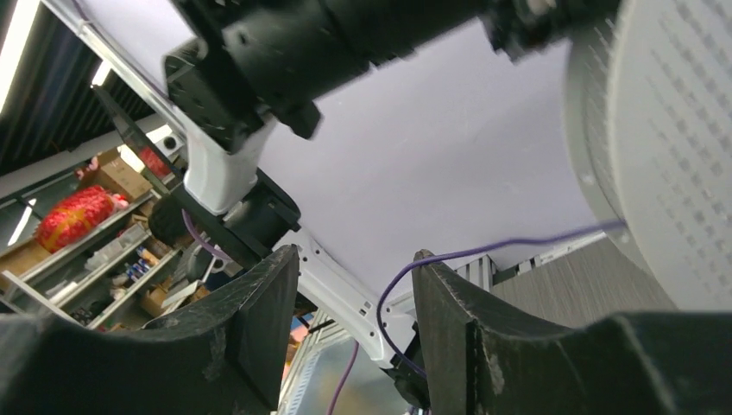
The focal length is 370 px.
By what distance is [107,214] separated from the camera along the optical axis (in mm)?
3797

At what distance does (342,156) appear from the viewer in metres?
0.70

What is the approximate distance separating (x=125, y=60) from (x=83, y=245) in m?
3.87

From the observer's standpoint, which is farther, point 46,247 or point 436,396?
point 46,247

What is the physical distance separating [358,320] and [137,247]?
4.30 m

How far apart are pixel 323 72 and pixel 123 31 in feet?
2.33

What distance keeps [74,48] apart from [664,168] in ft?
11.68

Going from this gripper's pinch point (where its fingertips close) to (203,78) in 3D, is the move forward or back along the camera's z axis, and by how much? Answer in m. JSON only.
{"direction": "forward", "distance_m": 0.039}

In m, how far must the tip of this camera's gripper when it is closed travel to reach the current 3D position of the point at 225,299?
0.07

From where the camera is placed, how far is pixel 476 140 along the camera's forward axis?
2.044ft

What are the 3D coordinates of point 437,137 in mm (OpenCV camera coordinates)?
(129, -127, 638)

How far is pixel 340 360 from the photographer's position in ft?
2.71

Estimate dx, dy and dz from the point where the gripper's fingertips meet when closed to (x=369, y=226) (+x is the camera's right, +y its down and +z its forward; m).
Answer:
(0.020, 0.013, 0.623)

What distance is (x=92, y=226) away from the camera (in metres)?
3.72

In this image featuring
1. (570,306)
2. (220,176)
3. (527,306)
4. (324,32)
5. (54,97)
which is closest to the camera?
(324,32)

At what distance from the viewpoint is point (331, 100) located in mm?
648

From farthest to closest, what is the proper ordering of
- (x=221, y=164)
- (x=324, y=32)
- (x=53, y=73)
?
(x=53, y=73) > (x=221, y=164) > (x=324, y=32)

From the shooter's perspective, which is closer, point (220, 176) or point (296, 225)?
point (220, 176)

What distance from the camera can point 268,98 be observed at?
178 mm

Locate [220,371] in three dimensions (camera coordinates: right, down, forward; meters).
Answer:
(-0.026, 0.029, 0.068)

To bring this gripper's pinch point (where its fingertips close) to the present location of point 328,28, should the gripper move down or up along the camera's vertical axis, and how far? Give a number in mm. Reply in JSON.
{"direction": "up", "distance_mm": 94}

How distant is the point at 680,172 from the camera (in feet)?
0.30

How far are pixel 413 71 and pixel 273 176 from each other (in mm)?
351

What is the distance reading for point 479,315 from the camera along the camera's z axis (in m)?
0.08

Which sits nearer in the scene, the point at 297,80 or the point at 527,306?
the point at 297,80

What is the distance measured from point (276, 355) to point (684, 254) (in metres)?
0.12

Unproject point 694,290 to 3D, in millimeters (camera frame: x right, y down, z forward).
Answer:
(89, 21, 99)
